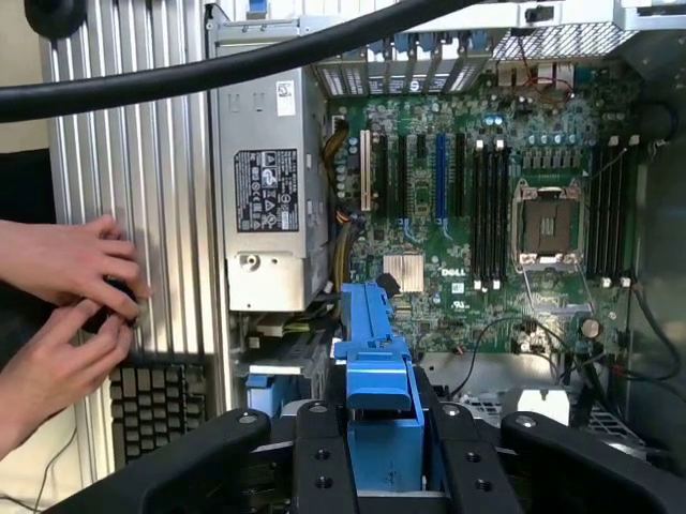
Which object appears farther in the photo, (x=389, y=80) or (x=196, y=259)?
(x=196, y=259)

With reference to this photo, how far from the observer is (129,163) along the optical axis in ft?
1.686

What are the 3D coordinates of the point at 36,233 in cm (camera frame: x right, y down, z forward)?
(-33.5, -3.0, 45.7)

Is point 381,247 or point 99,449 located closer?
point 381,247

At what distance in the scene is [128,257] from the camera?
496 mm

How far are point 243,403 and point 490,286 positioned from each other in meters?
0.281

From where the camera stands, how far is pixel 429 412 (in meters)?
0.115

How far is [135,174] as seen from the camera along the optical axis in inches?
20.15

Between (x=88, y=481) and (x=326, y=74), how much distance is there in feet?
1.988

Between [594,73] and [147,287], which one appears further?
[147,287]

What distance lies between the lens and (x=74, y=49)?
49.9cm

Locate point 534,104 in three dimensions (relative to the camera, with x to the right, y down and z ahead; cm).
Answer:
(20.3, -16.7, 44.4)

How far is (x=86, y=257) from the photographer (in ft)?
1.521

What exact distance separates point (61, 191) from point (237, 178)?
328mm

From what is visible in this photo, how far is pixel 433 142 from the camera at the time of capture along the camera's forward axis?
459mm

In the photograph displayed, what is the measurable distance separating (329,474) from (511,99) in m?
0.460

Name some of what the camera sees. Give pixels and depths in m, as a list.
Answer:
- dark keypad (155, 402): 0.512 m
- motherboard (482, 214): 0.461 m

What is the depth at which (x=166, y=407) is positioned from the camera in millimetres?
513
